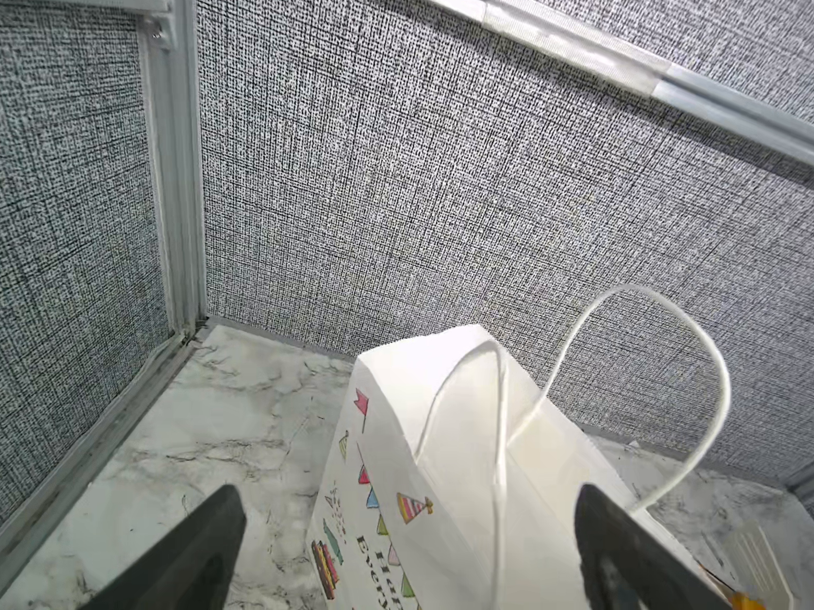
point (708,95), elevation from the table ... 0.464 metres
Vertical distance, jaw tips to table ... 0.324 metres
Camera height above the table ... 0.417 metres
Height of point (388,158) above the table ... 0.295 metres
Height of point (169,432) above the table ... 0.000 metres
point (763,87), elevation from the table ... 0.491 metres
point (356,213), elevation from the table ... 0.216 metres
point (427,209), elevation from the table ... 0.253 metres
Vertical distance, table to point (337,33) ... 0.395 metres
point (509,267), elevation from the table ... 0.217 metres
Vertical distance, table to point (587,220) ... 0.311 metres
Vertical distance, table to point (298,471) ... 0.000 metres
